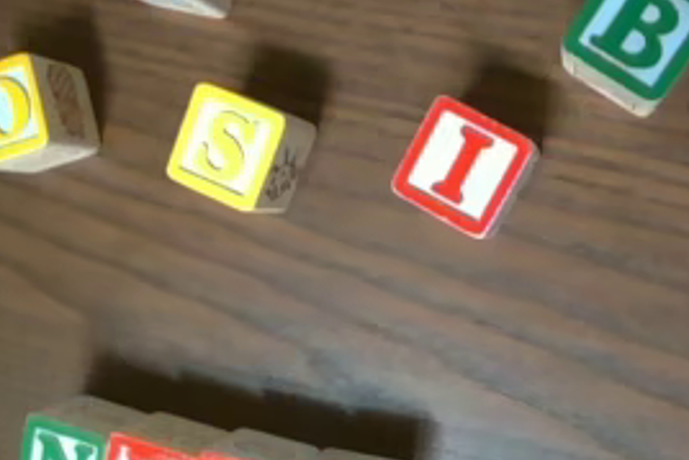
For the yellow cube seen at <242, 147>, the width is 4 cm.
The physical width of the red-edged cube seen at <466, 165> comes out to 3 cm.
